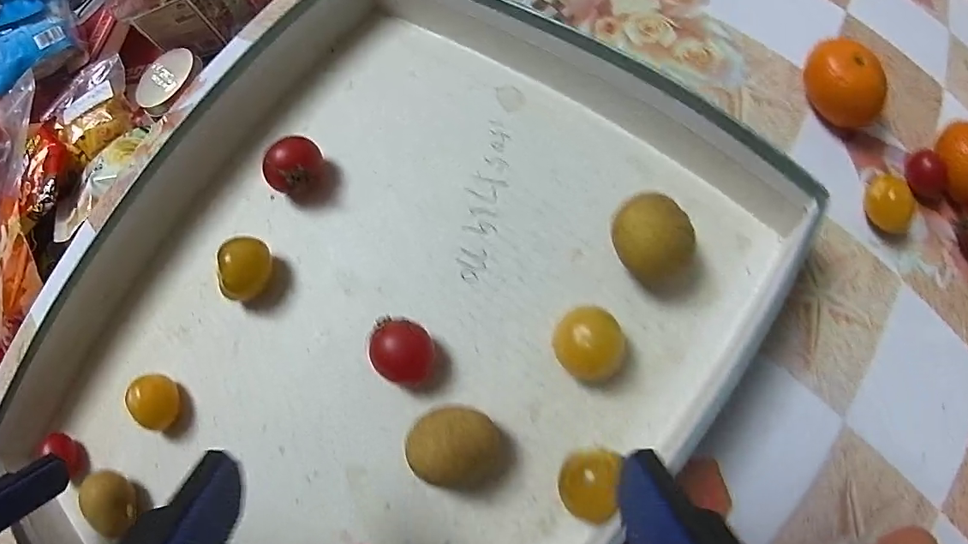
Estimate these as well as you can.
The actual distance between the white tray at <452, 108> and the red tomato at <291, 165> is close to 6.6 cm.
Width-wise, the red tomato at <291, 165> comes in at 2.2 cm.
